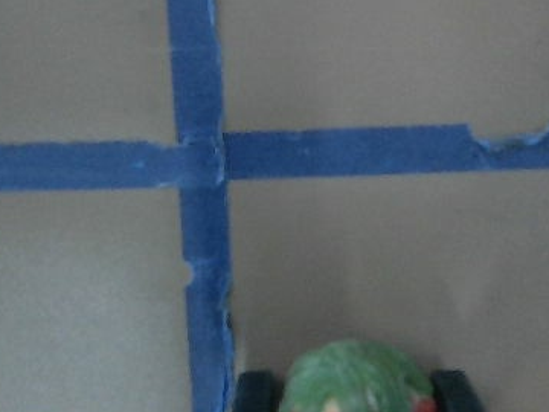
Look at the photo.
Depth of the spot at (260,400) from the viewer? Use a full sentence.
The spot at (260,400) appears at a camera distance of 14.5 cm.

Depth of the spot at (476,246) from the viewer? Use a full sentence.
The spot at (476,246) appears at a camera distance of 14.6 cm.

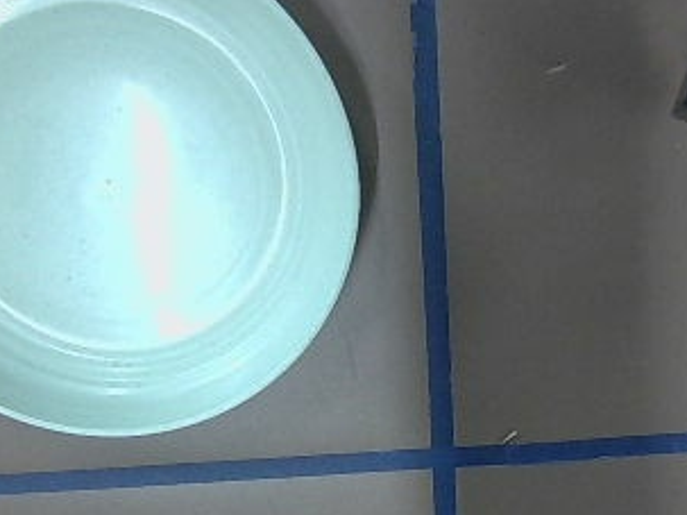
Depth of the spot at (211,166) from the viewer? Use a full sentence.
The spot at (211,166) appears at a camera distance of 42.0 cm.

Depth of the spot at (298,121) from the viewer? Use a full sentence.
The spot at (298,121) appears at a camera distance of 40.6 cm.

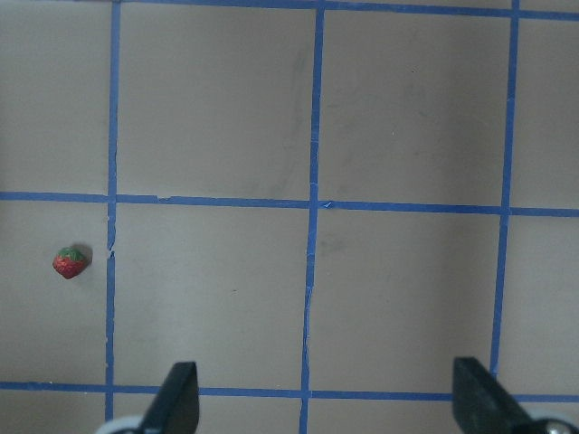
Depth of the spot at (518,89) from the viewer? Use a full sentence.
The spot at (518,89) appears at a camera distance of 50.7 cm.

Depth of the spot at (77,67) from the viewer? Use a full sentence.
The spot at (77,67) appears at a camera distance of 49.6 cm.

